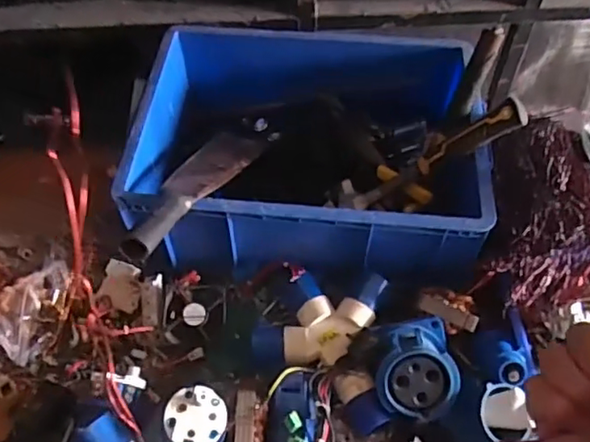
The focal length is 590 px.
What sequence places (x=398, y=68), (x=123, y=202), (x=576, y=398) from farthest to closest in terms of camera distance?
(x=398, y=68) → (x=123, y=202) → (x=576, y=398)

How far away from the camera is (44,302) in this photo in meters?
0.809

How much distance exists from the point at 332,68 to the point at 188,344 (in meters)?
0.502

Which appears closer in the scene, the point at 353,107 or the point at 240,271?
the point at 240,271

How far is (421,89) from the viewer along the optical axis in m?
0.973

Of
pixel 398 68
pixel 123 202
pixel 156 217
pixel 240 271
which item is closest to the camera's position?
pixel 156 217

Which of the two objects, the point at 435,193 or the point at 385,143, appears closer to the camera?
the point at 435,193

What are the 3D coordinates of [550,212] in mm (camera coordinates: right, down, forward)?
(314, -10, 729)

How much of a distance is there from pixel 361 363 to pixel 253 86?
1.654 ft

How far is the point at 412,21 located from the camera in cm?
100.5

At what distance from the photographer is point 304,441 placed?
0.697 m

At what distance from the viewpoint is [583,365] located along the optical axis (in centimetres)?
31.1

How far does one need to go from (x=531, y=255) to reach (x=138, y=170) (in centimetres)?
51.7

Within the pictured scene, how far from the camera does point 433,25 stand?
1.012 m

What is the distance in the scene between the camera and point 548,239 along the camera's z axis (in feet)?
2.384

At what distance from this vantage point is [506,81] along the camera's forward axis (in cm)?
110.9

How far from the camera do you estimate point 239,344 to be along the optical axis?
0.834 m

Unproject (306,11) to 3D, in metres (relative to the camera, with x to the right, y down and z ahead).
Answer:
(0.018, -0.341, 0.969)

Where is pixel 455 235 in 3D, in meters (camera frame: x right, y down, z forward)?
(0.201, 0.019, 0.744)

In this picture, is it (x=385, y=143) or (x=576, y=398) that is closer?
(x=576, y=398)

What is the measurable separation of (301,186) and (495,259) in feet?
1.030

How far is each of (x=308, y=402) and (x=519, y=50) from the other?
730 mm

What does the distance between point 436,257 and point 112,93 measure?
1115mm
